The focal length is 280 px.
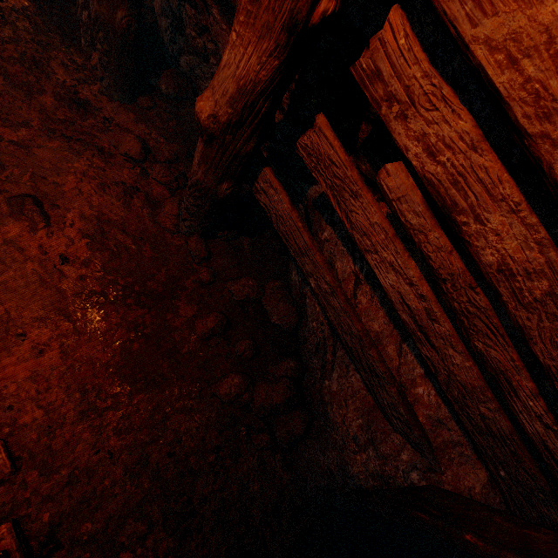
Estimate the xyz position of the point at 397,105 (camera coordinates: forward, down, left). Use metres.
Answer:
(1.15, -0.72, -0.49)

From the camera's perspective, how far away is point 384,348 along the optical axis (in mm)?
2051

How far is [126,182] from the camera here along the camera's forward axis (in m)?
2.48

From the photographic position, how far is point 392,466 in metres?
1.91

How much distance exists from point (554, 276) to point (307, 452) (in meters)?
2.11

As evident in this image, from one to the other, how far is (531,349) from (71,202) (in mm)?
2942

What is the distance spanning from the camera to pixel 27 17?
2.54 meters

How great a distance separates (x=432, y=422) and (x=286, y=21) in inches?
88.0

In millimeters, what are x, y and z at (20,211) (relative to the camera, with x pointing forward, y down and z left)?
(1977, -479, 1831)

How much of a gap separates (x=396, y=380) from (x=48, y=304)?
2344 millimetres

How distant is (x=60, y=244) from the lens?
2.03 metres

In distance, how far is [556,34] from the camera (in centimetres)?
78

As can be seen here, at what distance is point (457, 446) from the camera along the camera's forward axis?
1677 millimetres

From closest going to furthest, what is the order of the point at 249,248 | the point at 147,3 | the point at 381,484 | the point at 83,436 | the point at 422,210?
1. the point at 422,210
2. the point at 83,436
3. the point at 381,484
4. the point at 249,248
5. the point at 147,3

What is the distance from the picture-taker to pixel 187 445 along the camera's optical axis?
2.05 m

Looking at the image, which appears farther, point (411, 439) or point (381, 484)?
point (381, 484)

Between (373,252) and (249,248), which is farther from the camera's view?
(249,248)

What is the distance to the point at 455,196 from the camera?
3.68ft

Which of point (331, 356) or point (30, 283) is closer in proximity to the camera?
point (30, 283)

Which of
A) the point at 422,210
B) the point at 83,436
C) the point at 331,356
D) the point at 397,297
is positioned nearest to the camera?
the point at 422,210

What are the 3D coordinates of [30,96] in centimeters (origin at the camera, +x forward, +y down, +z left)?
(236, -154, 209)

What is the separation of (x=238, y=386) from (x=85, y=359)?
3.55 ft

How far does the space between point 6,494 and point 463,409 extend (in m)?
2.52
